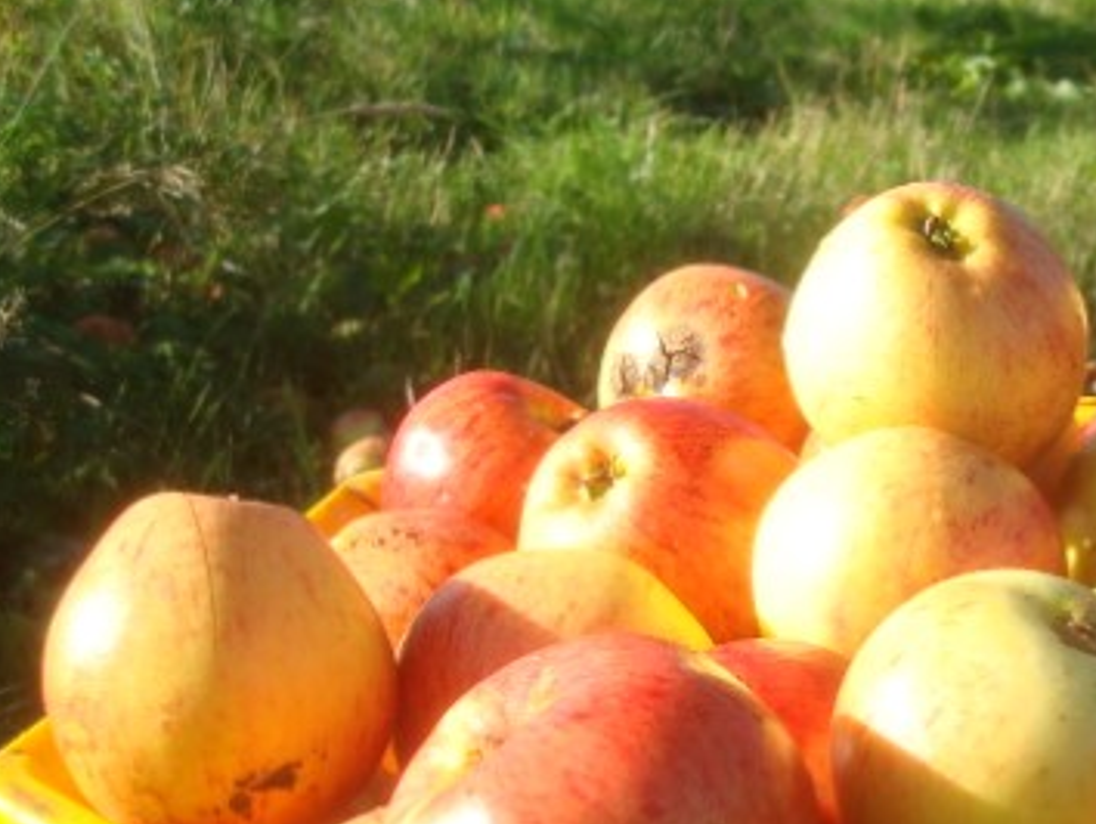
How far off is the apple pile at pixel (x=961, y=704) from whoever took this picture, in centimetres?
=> 58.9 centimetres
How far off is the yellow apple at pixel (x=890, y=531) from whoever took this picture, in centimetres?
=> 66.4 centimetres
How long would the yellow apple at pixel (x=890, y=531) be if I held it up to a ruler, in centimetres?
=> 6.2 centimetres
